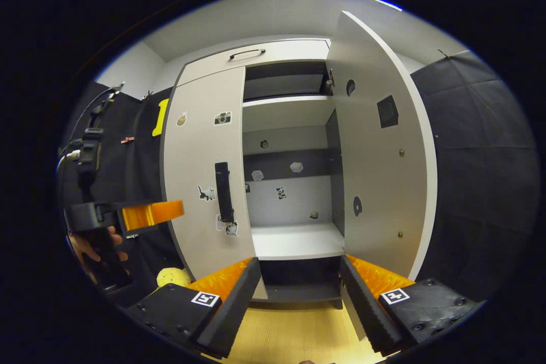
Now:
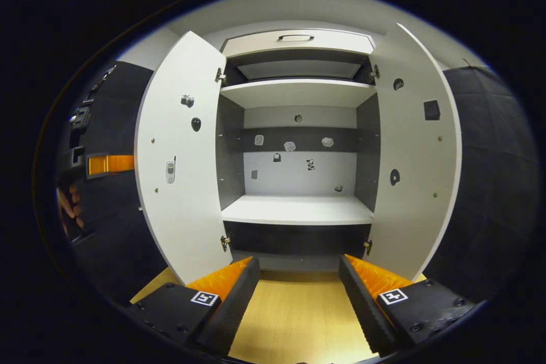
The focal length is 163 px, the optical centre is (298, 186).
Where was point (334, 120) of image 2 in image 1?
[302, 141]
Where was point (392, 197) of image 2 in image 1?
[359, 226]
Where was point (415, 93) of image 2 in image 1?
[368, 94]
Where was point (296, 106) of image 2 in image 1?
[260, 130]
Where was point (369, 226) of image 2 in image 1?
[344, 258]
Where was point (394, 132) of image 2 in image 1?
[353, 148]
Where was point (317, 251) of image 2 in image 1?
[296, 283]
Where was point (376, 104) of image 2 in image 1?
[335, 117]
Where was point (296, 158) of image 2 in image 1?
[266, 187]
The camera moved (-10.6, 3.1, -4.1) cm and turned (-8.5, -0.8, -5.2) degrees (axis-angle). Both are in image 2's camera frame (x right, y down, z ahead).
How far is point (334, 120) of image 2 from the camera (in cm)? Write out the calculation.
In image 1: (302, 141)
Lens distortion: too large to triangulate
Estimated depth ≈ 61.9 cm
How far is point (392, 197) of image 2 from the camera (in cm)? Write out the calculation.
In image 1: (359, 226)
Lens distortion: too large to triangulate
Estimated depth ≈ 33.3 cm
